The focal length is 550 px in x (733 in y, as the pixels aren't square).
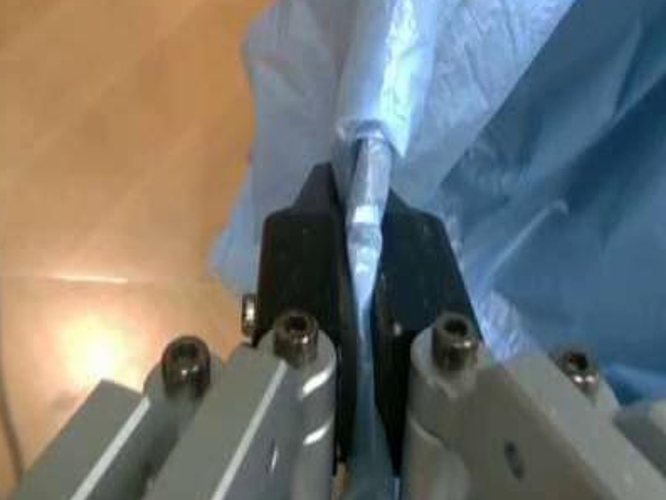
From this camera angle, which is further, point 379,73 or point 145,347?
point 145,347

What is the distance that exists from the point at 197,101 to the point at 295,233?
0.850 metres

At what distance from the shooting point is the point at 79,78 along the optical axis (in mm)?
860

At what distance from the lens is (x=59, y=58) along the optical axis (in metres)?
0.856

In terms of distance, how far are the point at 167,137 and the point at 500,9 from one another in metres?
0.811

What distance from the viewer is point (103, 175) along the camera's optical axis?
84.5cm

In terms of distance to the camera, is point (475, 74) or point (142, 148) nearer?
point (475, 74)

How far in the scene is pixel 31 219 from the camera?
80.5 cm

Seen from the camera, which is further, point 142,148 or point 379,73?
point 142,148

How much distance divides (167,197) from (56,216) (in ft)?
0.554

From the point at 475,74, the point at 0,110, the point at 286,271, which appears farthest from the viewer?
the point at 0,110

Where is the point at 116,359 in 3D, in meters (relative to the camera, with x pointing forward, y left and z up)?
(0.806, 0.322, -0.121)

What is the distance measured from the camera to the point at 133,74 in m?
0.885

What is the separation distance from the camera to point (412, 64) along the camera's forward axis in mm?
114

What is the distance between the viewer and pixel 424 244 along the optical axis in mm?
109

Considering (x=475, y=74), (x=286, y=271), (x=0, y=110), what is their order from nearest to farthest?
(x=286, y=271), (x=475, y=74), (x=0, y=110)

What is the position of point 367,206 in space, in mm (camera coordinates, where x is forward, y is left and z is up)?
(106, -7, 7)

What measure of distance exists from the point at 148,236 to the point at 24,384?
236 millimetres

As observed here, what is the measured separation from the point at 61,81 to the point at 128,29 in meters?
0.129

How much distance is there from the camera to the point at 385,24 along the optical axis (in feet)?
0.370

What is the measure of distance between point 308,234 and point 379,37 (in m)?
0.034

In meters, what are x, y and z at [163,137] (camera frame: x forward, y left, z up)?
(0.882, 0.279, 0.141)

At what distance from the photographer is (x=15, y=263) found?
31.07 inches
